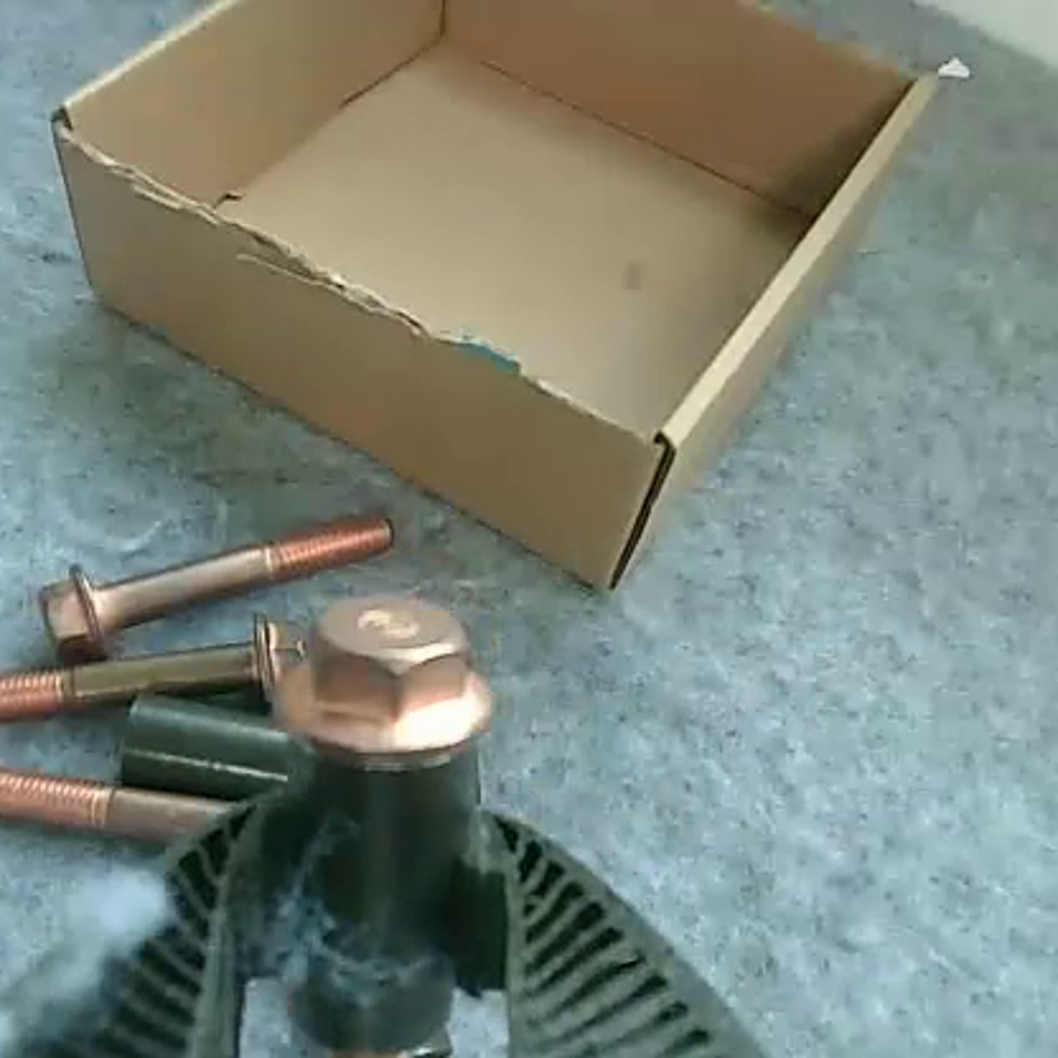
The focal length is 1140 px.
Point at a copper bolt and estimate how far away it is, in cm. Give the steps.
Position in the image: (85, 611)
Endpoints: (45, 628), (331, 521)
Apparent size = sqrt((331 - 45)^2 + (628 - 521)^2) = 305 px
Physical size ≈ 6.3 cm
Depth = focal length * physical size / apparent size = 1140 * 6.3 / 305 = 23.5 cm
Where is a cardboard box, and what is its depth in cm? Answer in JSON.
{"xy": [515, 240], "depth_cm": 30.9}
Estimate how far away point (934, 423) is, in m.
0.290
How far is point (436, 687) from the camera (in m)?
0.095
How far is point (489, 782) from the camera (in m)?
0.226
